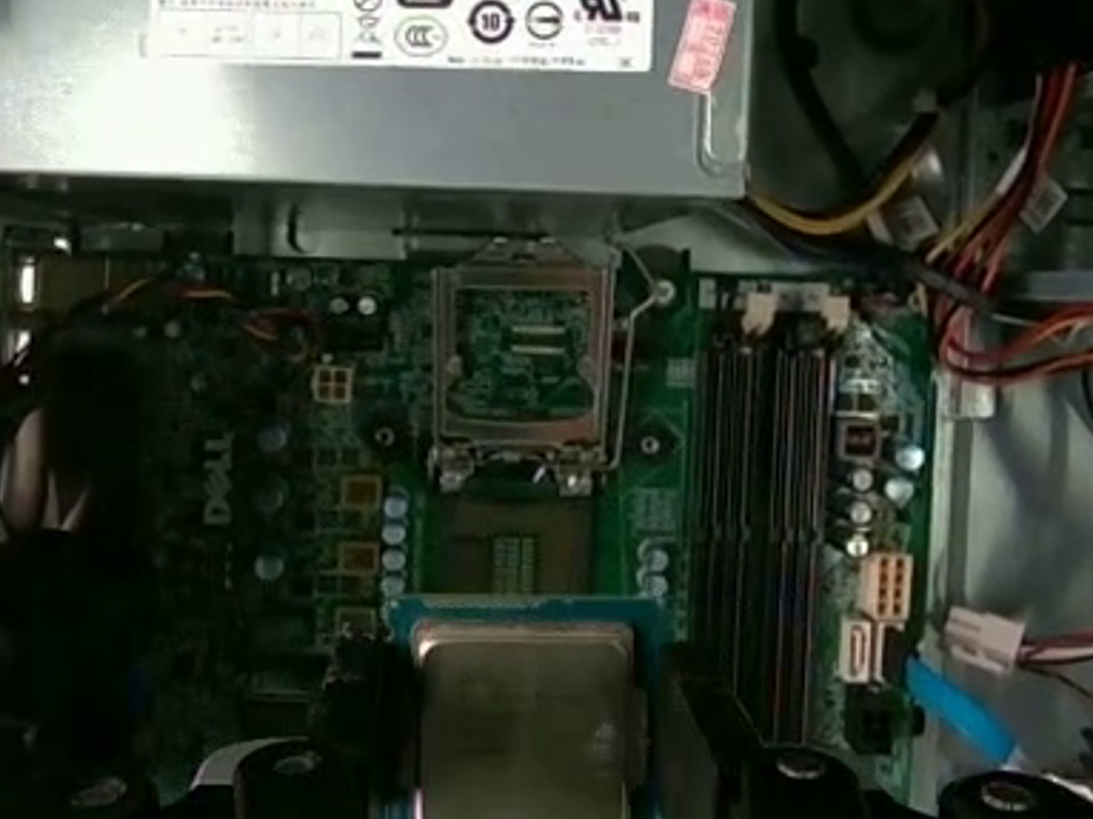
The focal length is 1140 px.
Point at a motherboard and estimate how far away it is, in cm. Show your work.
Location: (529, 466)
Endpoints: (158, 614), (917, 614)
Apparent size = 917 − 158 = 759 px
Physical size ≈ 21.4 cm
Depth = focal length × physical size / apparent size = 1140 × 21.4 / 759 = 32.1 cm
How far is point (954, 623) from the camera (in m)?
0.329
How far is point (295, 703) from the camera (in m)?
0.321
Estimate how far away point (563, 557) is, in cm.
32.1
